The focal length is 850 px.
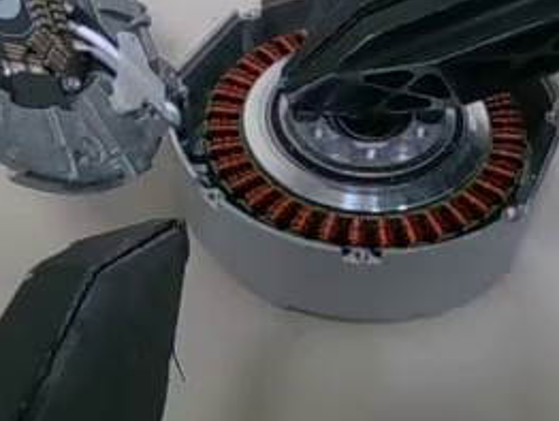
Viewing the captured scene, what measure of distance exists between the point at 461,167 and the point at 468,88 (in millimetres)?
20

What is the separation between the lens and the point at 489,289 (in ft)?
0.616

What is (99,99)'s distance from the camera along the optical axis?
0.159m

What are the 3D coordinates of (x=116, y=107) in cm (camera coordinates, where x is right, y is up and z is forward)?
(-3.0, 1.9, 16.1)

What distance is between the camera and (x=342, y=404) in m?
0.169

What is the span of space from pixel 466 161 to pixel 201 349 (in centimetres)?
6.7

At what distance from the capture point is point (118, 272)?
0.084 meters

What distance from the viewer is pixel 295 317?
0.599 feet

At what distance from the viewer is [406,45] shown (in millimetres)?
158

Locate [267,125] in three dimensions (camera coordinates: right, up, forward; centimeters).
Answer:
(-0.2, 1.8, 18.0)

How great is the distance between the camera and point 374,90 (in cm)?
16.8

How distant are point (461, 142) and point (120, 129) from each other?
0.070 m

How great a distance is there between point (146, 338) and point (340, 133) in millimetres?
93

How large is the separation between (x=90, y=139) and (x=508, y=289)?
3.79 inches

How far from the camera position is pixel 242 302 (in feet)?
0.604

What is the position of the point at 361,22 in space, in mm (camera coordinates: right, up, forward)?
(17, 38, 167)

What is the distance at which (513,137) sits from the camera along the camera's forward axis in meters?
0.179

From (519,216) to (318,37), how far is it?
56 millimetres
